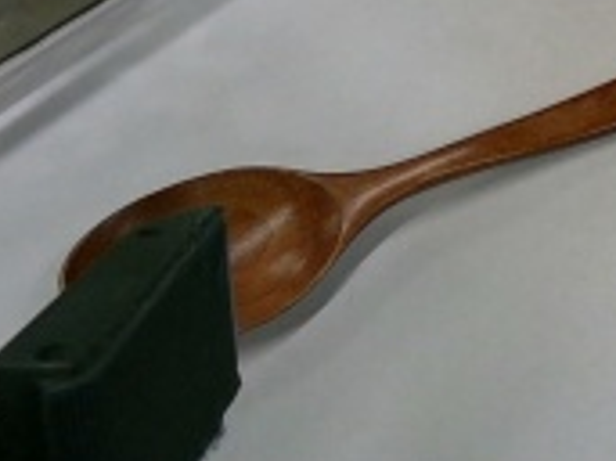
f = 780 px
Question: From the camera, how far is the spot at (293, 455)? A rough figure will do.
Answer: 19 cm

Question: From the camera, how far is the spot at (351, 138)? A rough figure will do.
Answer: 22 cm

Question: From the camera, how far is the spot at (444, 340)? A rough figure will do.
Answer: 19 cm

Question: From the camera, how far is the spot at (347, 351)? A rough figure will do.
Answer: 19 cm

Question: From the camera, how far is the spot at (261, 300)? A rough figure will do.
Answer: 19 cm

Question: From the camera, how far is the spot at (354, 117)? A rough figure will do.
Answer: 22 cm

